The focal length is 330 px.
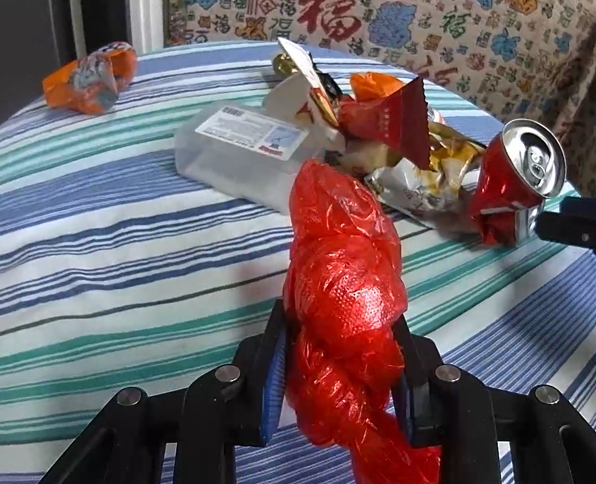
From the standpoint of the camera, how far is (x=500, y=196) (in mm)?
153

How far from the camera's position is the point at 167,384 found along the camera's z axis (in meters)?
0.129

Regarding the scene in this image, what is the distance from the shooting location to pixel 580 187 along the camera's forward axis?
0.595 metres

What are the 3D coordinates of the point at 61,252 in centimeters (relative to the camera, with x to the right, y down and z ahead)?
(-13.8, 0.8, 16.0)

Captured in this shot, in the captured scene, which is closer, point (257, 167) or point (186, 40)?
point (257, 167)

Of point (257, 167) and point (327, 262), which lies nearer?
point (327, 262)

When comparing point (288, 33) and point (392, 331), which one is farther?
point (288, 33)

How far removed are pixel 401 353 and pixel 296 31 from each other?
0.560 m

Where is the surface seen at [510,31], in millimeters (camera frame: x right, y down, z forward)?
(409, -414, 466)

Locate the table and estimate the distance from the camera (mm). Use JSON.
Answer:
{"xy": [67, 245], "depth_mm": 163}

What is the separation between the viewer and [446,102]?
330 millimetres

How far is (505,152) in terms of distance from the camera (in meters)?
0.143

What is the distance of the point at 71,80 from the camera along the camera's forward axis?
7.99 inches

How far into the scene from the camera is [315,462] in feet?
0.380

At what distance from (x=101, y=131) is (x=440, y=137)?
255 millimetres

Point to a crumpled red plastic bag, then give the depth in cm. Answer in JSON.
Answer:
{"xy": [344, 294], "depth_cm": 9.7}

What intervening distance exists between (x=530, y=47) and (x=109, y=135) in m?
0.746

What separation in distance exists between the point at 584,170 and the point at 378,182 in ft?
2.435

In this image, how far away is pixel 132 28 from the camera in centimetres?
40.5
